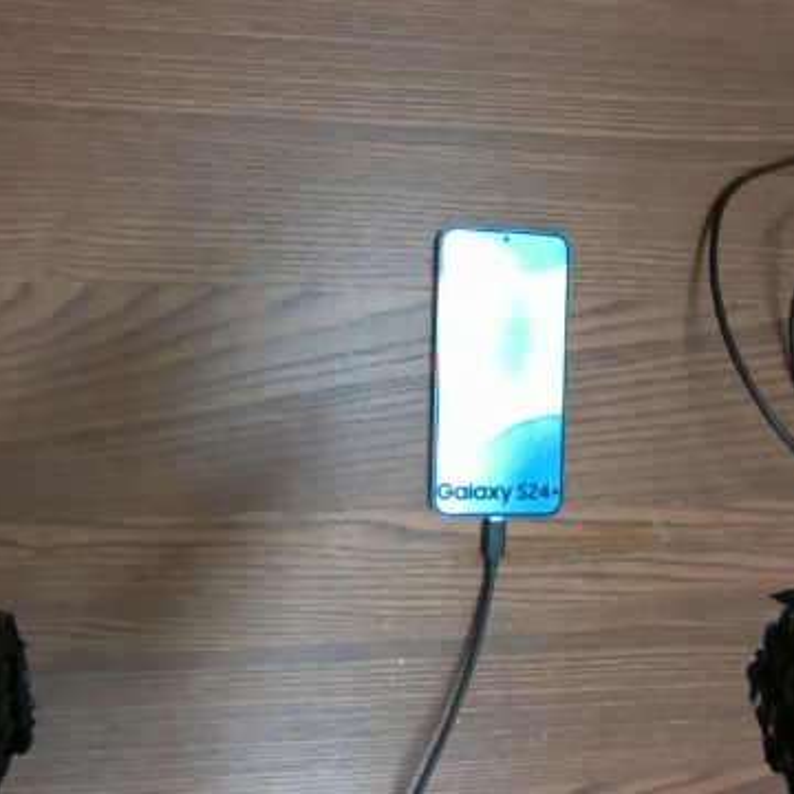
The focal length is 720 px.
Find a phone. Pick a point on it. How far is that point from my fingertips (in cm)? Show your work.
Where the fingertips would meet: pixel (365, 652), depth ~ 9.5 cm
Phone: pixel (506, 267), depth ~ 39.4 cm
Forward = object depth - fingertip depth = 39.4 - 9.5 = 29.9 cm
Right of the fingertips ~ 7.4 cm
Down from the fingertips ~ -10.5 cm
Straight-line distance = sqrt(forward**2 + right**2 + down**2) = sqrt(29.9**2 + 7.4**2 + (-10.5)**2) = 32.5 cm
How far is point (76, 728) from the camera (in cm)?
36.8
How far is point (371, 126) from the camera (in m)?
0.39
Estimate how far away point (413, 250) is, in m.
0.39
